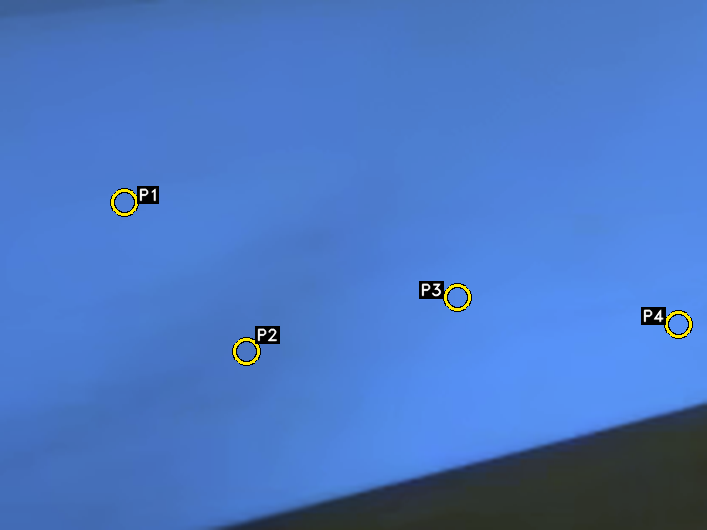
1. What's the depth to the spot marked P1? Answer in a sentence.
The camera is 0.497 m from the spot marked P1.
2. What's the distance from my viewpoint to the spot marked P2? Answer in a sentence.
It's roughly 0.582 m from the lens.
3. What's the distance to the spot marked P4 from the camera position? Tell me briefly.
0.656 m, roughly.
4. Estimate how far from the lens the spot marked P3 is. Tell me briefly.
About 0.590 m.
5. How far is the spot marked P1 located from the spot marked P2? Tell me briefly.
approx 0.118 m
